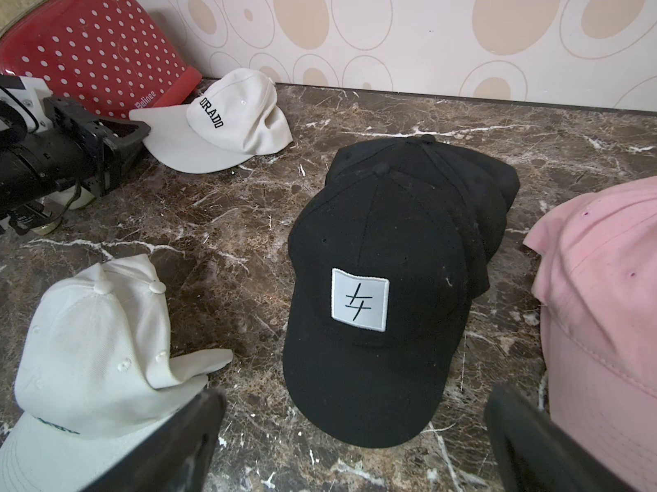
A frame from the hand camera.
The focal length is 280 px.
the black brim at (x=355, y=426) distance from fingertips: 17.0 centimetres
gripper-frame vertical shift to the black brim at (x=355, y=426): 14.8 centimetres down
